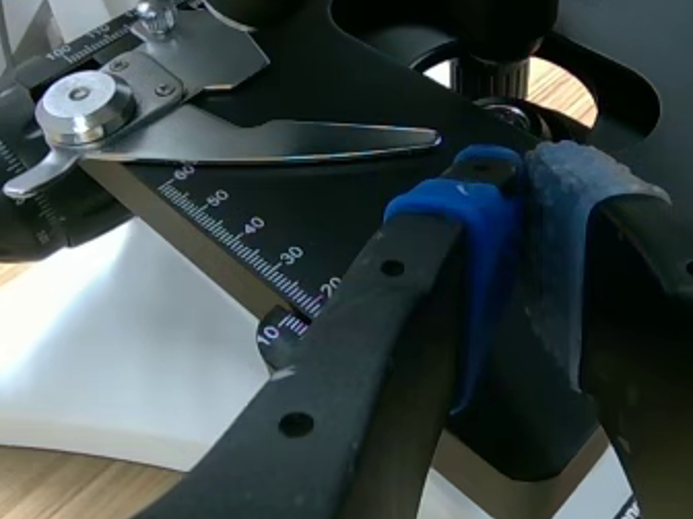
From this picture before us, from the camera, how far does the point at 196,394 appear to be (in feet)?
0.91

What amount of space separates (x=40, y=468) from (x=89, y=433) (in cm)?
4.6

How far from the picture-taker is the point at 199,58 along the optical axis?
0.17 m

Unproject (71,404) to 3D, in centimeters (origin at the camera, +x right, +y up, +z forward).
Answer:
(-9.2, -4.8, 29.2)

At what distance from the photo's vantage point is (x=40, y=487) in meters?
0.32

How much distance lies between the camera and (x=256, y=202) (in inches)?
5.73

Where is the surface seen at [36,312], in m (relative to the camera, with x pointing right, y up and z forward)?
(-0.108, -0.018, 0.305)

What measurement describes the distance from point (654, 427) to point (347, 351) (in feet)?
0.13

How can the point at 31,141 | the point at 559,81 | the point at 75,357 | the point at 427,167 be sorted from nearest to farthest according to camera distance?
the point at 427,167
the point at 31,141
the point at 75,357
the point at 559,81

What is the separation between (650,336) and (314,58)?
0.10 m

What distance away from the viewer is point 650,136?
143mm

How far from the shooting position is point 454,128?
0.15 meters

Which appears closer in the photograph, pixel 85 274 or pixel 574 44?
pixel 574 44

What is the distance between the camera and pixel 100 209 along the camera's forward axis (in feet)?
0.78

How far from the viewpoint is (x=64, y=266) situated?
1.018ft

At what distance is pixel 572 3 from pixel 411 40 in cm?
3.8

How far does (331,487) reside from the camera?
66 millimetres

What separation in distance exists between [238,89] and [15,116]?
93mm

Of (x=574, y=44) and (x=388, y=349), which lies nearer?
(x=388, y=349)

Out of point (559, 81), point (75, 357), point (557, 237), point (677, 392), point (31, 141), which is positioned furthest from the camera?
point (559, 81)

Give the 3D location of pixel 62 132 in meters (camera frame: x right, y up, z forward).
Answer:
(-0.052, 0.024, 0.156)

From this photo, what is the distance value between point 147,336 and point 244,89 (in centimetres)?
14.7

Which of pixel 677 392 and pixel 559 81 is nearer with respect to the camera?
pixel 677 392
